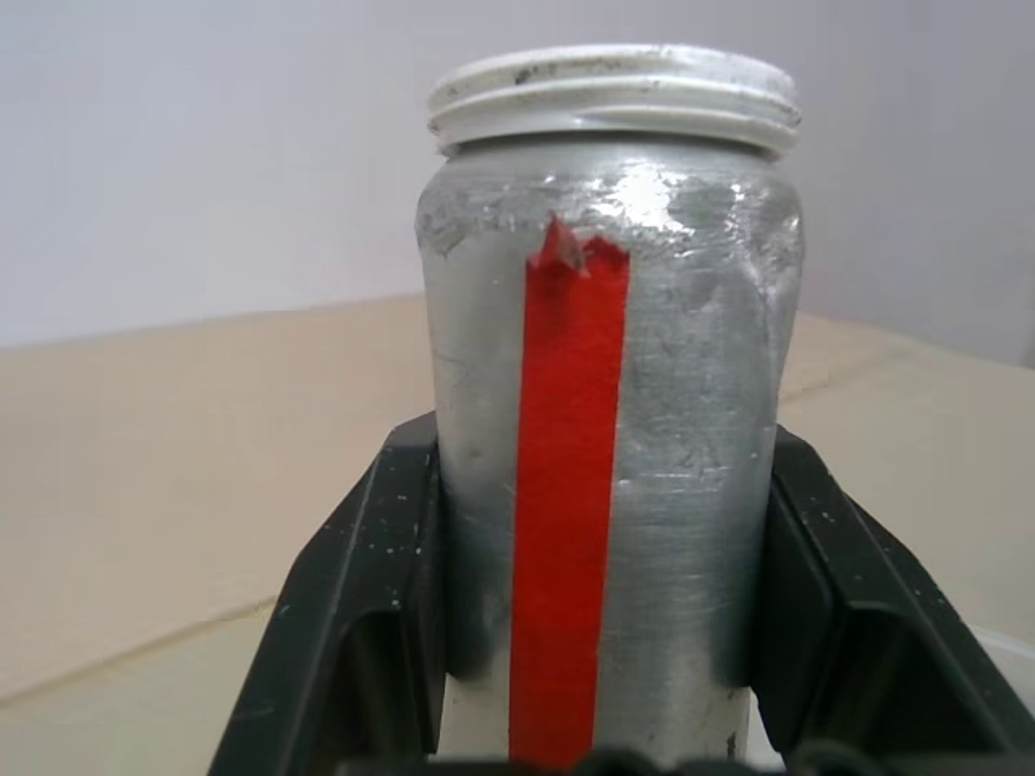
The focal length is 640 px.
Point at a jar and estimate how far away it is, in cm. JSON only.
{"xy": [613, 322], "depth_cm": 5.9}
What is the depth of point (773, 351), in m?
0.065
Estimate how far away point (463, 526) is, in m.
0.071
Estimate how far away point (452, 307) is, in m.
0.066
